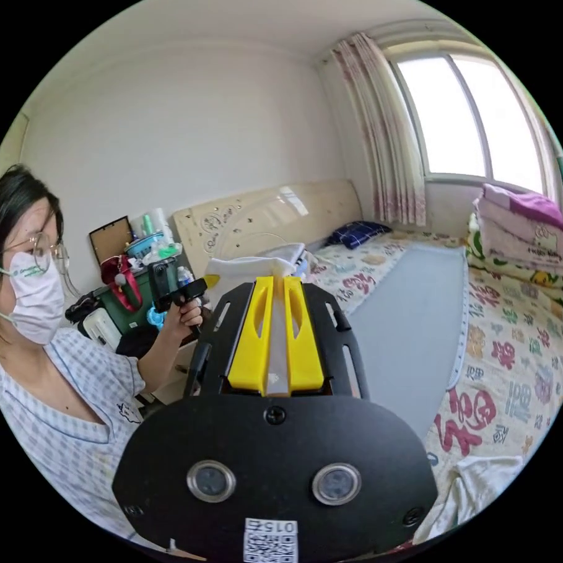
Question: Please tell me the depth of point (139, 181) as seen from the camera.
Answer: 102.7 cm

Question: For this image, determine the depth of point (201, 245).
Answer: 134.5 cm

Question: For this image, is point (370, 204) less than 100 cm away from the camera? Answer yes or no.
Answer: no

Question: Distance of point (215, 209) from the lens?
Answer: 137.2 cm

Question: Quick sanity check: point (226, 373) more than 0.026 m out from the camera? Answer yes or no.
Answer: yes

